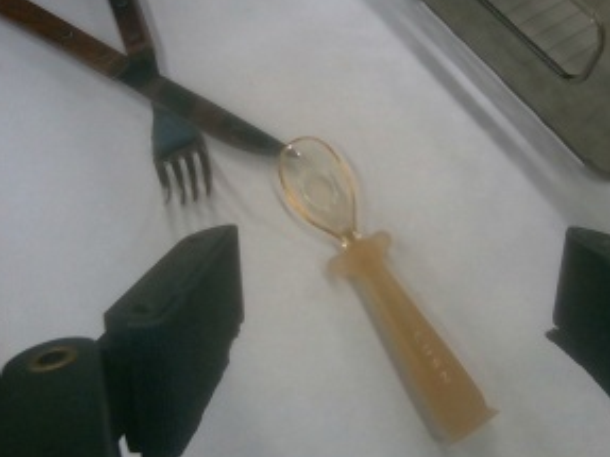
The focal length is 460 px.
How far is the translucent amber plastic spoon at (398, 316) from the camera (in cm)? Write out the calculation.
Physical size ≈ 13.9 cm
Edge pixels: (291, 142), (470, 432)
Size in pixels = √((470 − 291)² + (432 − 142)²) = 341 px
Depth = focal length × physical size / size in pixels = 460 × 13.9 / 341 = 18.8 cm
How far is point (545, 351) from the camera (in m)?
0.171
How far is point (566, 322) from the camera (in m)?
0.095
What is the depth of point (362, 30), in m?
0.240
